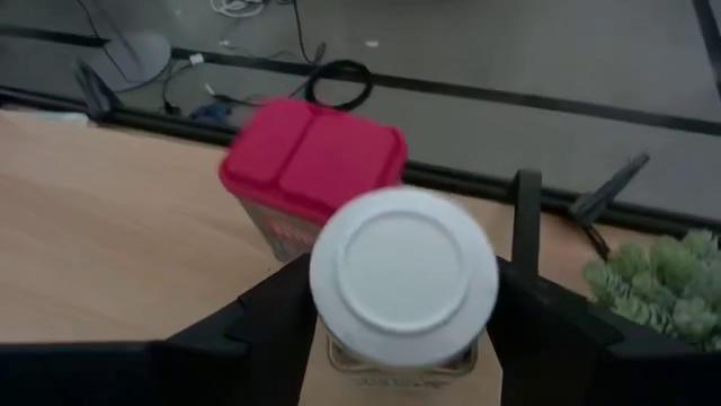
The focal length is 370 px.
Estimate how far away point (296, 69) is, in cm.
164.3
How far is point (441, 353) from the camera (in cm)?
7.3
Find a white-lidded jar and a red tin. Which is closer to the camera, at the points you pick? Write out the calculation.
White-lidded jar: pixel (404, 276), depth ≈ 7.7 cm
Red tin: pixel (312, 159), depth ≈ 13.7 cm
Depths: 7.7 < 13.7
Answer: white-lidded jar
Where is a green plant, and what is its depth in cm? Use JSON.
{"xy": [665, 276], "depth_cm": 22.6}
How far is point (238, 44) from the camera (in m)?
1.75
